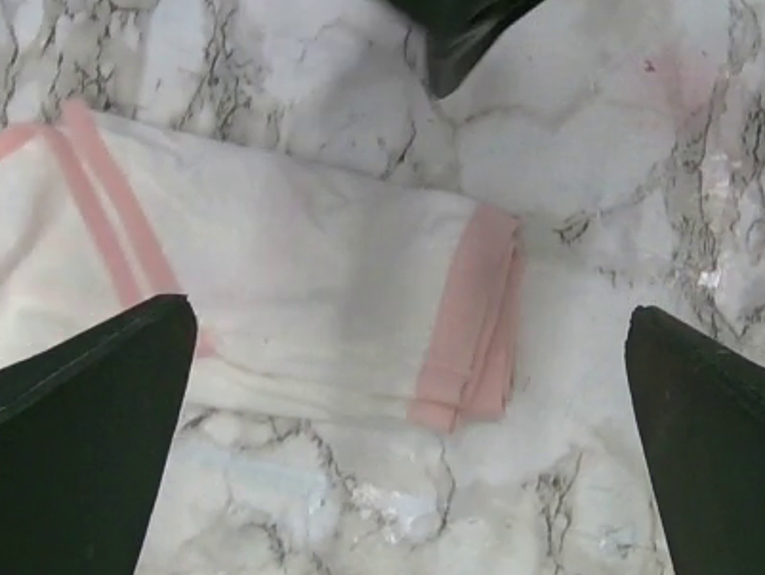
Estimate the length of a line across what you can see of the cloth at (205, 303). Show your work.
True span ≈ 9.8 cm
Endpoints: (201, 406), (213, 141)
Apparent span = √((213 - 201)² + (406 - 141)²) = 265 px
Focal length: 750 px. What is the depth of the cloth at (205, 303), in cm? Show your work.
Depth = focal length · true span / apparent span = 750 · 9.8 / 265 = 27.7 cm
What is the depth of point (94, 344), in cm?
11.5
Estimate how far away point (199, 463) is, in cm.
26.7
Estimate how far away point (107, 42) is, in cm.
29.9
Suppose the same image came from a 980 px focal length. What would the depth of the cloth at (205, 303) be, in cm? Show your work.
Depth = focal length · true span / apparent span = 980 · 9.8 / 265 = 36.2 cm
